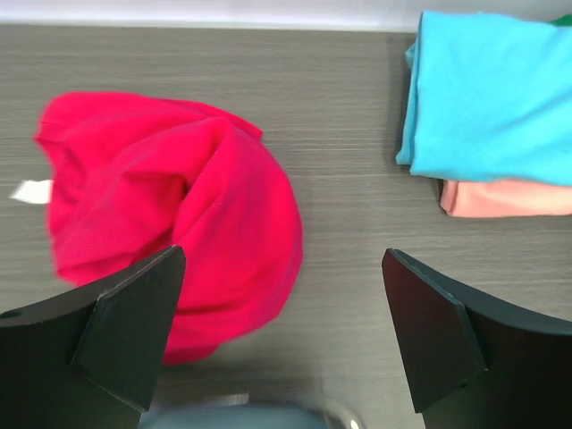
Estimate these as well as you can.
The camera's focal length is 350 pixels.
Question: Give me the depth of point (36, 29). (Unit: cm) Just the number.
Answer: 43.7

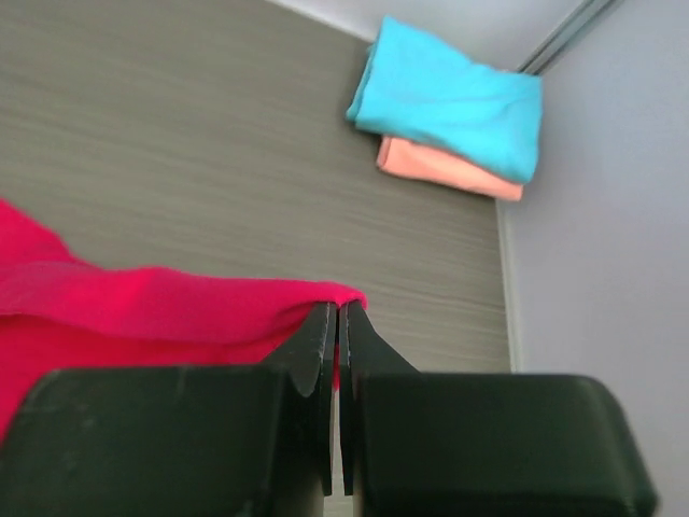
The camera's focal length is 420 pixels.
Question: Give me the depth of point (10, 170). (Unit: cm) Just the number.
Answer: 39.2

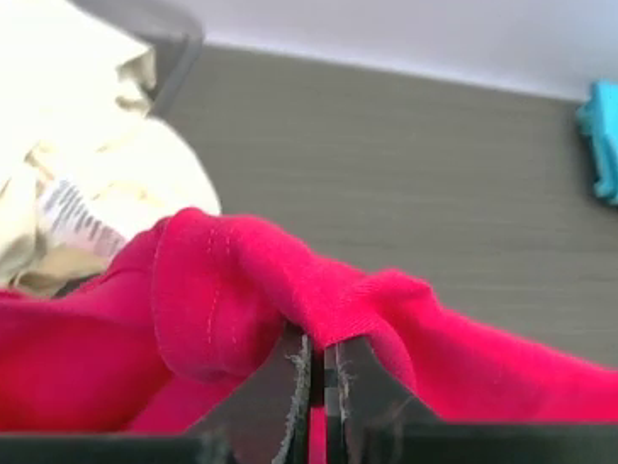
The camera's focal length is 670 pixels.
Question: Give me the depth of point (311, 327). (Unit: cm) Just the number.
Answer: 12.5

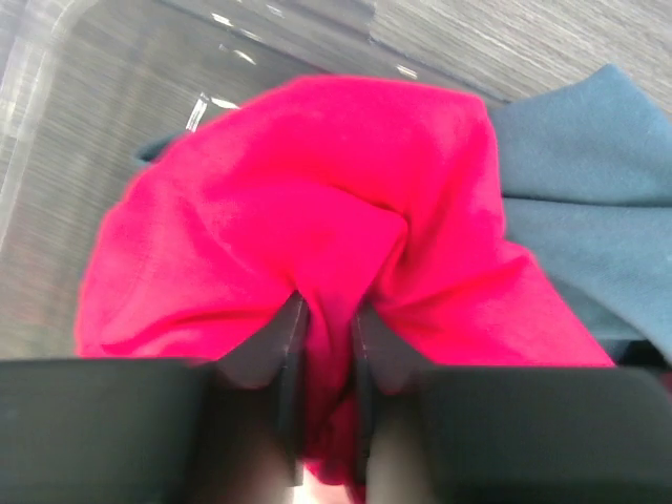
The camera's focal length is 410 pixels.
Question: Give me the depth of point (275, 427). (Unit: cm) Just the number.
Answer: 5.6

